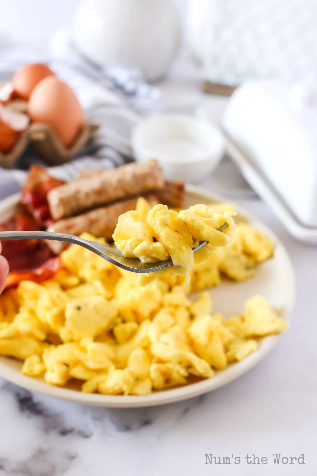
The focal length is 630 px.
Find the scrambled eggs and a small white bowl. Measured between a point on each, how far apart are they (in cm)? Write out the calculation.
Scrambled eggs: at (171, 235), depth ≈ 33.7 cm
Small white bowl: at (178, 145), depth ≈ 57.6 cm
Gap in the image plane ≈ 8.3 cm
Depth gap = 57.6 - 33.7 = 23.9 cm
Total distance = √(gap in the image plane² + depth gap²) = √(8.3² + 23.9²) = 25.3 cm
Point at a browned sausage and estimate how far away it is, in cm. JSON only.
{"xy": [104, 188], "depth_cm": 46.8}
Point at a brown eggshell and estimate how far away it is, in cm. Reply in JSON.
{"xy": [57, 108], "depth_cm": 53.4}
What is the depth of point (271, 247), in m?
0.465
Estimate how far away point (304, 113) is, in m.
0.511
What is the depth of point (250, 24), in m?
0.661
